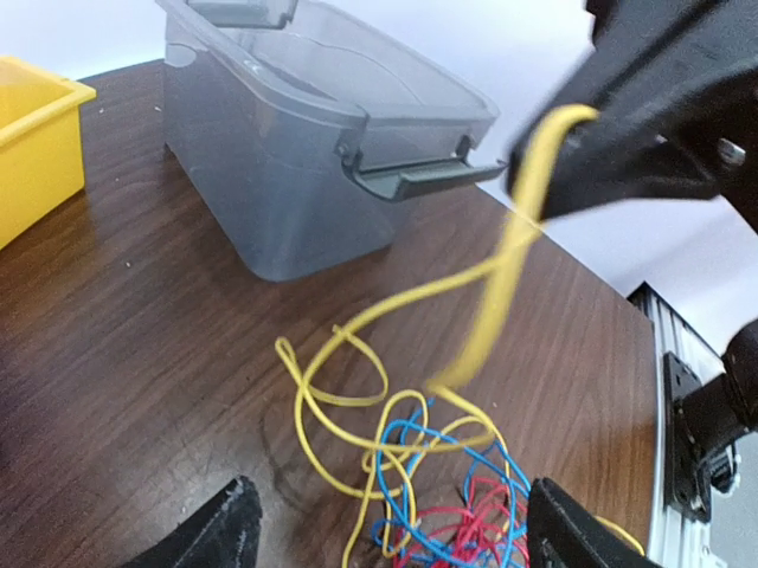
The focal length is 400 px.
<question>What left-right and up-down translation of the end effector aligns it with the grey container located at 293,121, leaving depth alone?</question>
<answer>left by 4.1 centimeters, then up by 9.0 centimeters</answer>
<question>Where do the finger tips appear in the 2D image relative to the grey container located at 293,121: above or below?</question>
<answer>below</answer>
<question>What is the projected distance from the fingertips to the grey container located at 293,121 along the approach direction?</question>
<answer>approx. 10.1 centimeters</answer>
